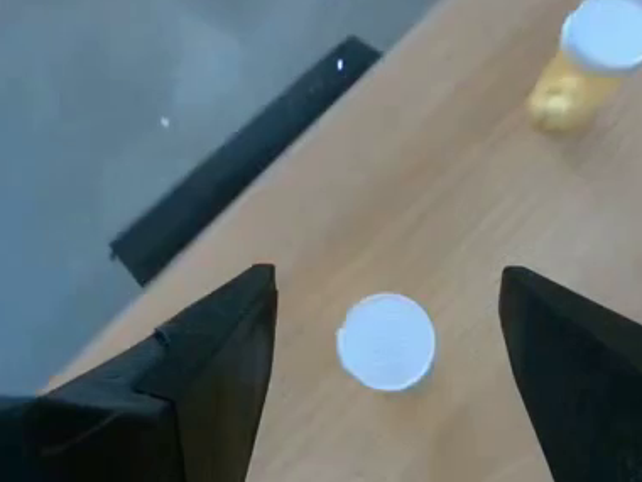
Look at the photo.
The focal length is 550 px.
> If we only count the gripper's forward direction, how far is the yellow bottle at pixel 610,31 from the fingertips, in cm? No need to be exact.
8
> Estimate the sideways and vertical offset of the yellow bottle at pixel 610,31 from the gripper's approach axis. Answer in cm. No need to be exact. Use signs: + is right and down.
+7, -5
